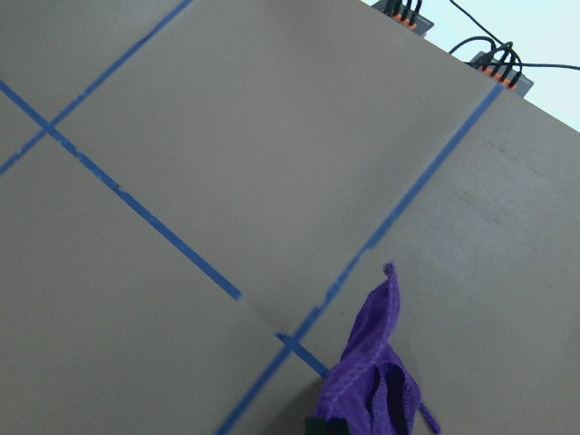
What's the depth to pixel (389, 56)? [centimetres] 53.9 centimetres
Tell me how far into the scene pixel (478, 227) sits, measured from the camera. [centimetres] 46.0 centimetres
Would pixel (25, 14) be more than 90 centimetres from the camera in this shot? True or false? False
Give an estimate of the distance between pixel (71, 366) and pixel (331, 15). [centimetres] 52.5 centimetres
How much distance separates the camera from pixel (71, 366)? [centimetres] 42.7 centimetres
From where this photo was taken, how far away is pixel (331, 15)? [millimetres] 563 millimetres
